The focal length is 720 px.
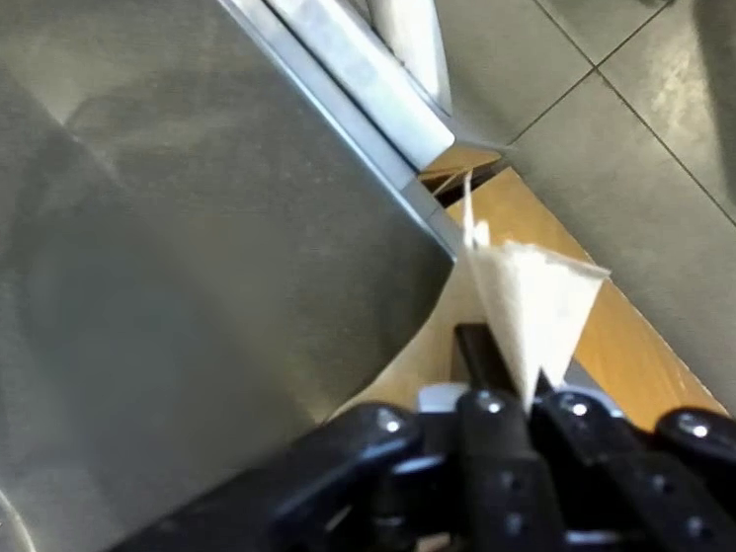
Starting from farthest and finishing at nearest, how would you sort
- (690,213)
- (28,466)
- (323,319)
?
(690,213) → (28,466) → (323,319)

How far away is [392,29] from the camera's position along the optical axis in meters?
0.26

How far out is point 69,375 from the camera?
22.1 centimetres

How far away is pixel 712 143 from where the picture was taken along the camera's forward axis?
982 mm

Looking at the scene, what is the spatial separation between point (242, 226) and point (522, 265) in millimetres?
83

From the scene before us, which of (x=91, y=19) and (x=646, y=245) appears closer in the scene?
(x=91, y=19)

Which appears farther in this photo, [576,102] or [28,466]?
[576,102]

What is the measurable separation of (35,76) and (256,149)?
69 mm

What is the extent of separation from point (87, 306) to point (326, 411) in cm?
7.9

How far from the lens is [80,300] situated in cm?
21.5

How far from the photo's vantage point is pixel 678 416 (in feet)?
0.41

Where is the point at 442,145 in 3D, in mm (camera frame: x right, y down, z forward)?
(23, -40, 225)

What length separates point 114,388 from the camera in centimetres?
21.8

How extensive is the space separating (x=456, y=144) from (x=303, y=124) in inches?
2.51

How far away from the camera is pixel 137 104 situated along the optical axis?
7.85 inches

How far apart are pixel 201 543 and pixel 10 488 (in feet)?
0.59

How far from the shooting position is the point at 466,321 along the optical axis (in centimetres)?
16.9

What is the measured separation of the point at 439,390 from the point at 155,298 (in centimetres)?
9.9

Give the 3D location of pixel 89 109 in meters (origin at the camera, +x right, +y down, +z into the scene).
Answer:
(-0.078, -0.047, 0.203)

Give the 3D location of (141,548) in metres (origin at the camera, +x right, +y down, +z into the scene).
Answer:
(-0.028, 0.034, 0.088)

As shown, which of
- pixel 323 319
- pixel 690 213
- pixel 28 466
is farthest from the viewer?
pixel 690 213

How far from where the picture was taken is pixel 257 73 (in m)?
0.19
